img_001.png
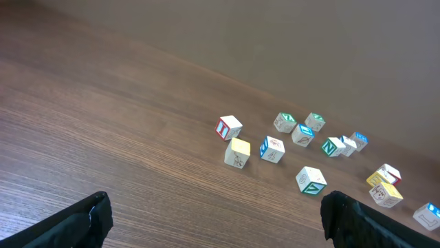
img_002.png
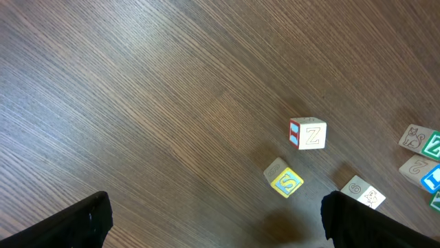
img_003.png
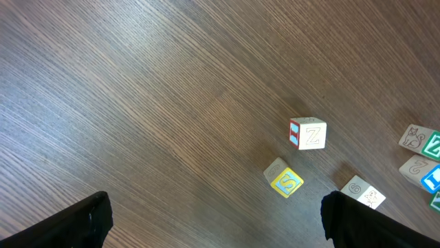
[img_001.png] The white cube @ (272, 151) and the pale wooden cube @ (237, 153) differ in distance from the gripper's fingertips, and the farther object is the white cube.
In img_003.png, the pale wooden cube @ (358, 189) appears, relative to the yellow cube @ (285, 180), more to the right.
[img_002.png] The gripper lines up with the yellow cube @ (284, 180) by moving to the right.
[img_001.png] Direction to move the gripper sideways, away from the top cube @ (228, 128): left.
